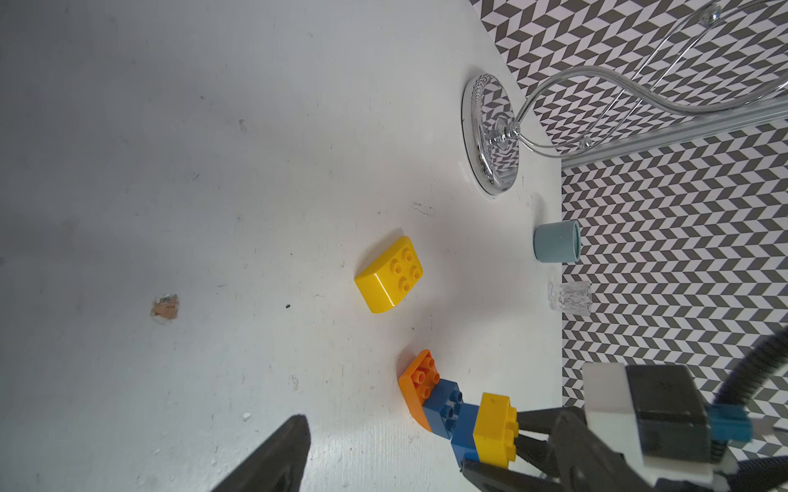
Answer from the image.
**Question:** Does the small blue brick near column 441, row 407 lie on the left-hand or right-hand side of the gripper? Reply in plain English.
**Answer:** Right, as far as I can tell.

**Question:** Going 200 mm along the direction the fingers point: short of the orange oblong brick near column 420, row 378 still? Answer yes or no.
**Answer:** no

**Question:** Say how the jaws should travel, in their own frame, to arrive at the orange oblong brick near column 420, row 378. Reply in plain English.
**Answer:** The gripper should go 5 mm to the right, 108 mm down and 112 mm forward.

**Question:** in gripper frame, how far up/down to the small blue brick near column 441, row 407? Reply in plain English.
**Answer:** The gripper's vertical error to the small blue brick near column 441, row 407, expressed in its own frame, is 124 mm down.

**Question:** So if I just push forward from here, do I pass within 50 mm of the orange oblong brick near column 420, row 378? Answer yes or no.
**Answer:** no

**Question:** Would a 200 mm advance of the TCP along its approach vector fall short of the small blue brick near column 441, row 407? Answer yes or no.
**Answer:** no

